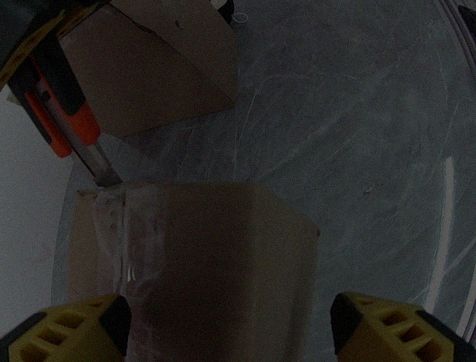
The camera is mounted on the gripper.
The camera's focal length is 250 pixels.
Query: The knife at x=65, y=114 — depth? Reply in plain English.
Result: Maybe 0.088 m.
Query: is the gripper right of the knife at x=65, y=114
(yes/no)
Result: Yes
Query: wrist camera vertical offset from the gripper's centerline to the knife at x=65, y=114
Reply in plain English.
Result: Estimate: 0.072 m up.
